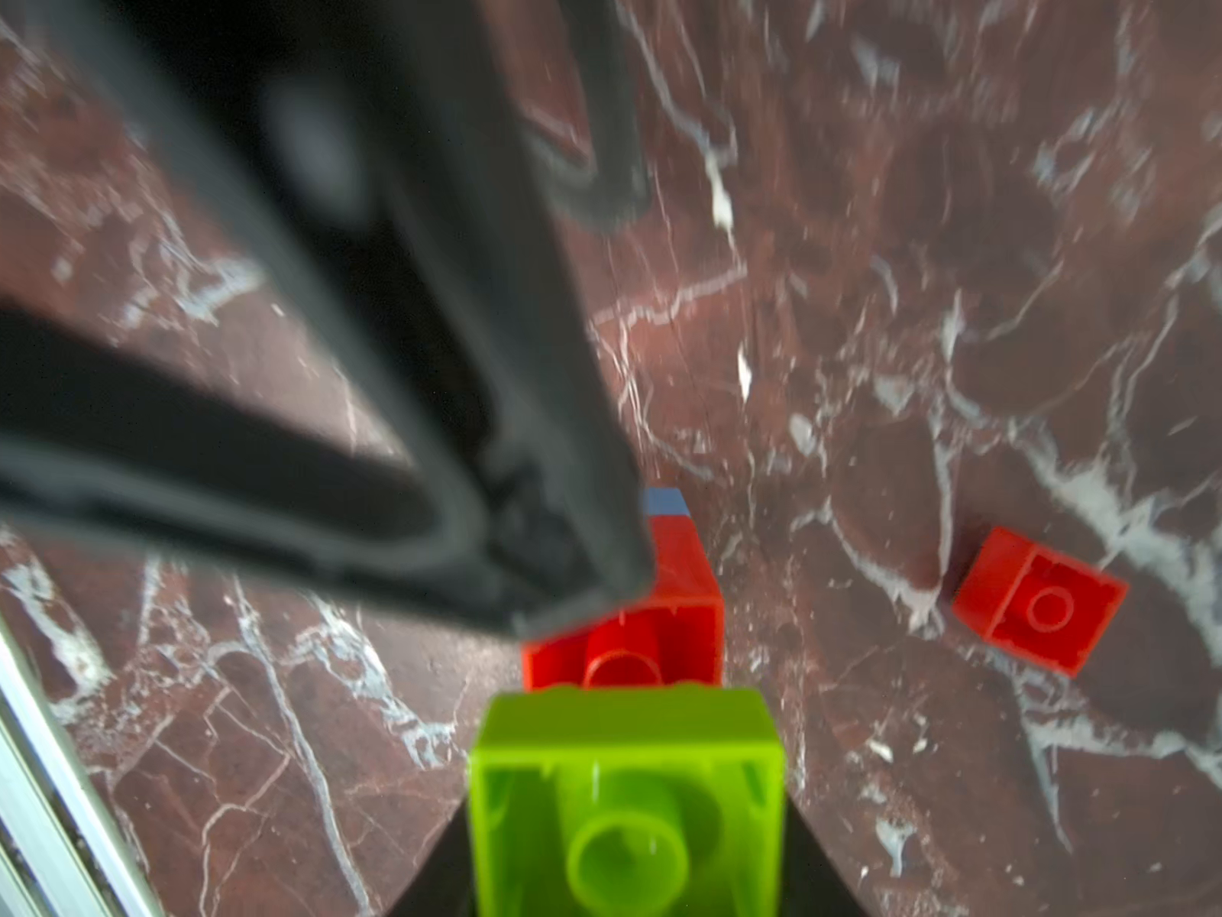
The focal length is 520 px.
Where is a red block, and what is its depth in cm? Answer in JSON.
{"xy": [1036, 603], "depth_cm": 16.1}
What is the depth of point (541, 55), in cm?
15.8
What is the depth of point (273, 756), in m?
0.206
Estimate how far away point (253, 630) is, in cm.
19.6
